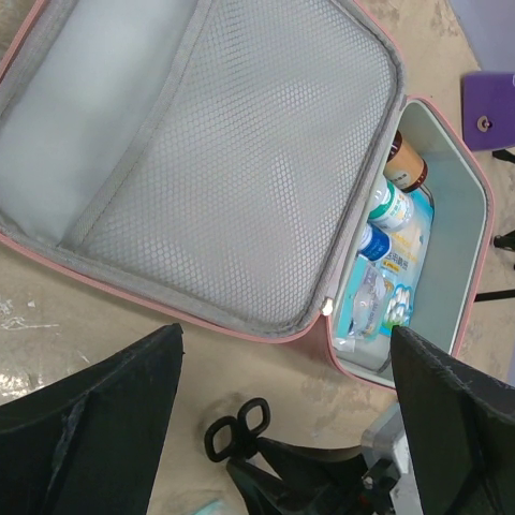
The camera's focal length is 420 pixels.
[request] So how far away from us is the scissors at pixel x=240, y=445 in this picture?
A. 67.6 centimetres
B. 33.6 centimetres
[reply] B
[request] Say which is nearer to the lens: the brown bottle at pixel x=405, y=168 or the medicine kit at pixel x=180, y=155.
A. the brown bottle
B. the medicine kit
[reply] B
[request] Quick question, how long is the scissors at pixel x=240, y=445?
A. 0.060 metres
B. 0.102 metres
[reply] A
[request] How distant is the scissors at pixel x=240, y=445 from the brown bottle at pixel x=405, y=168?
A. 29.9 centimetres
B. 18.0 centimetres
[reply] A
